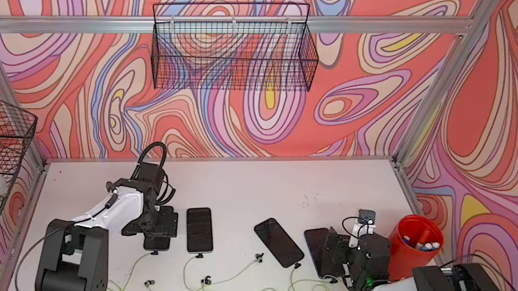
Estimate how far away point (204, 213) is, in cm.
108.3
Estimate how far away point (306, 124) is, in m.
1.168
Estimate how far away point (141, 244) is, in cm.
102.5
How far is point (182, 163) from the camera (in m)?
1.266
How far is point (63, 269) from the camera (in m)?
0.573
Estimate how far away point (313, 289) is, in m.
0.935
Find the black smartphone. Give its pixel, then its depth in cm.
(285, 251), 101.6 cm
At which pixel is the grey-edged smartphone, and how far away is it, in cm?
(198, 219), 107.5 cm
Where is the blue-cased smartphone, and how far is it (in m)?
(316, 238), 1.037 m
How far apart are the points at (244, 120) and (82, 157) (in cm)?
54.7
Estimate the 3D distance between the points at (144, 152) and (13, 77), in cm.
46.6
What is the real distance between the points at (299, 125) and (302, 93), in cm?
11.1
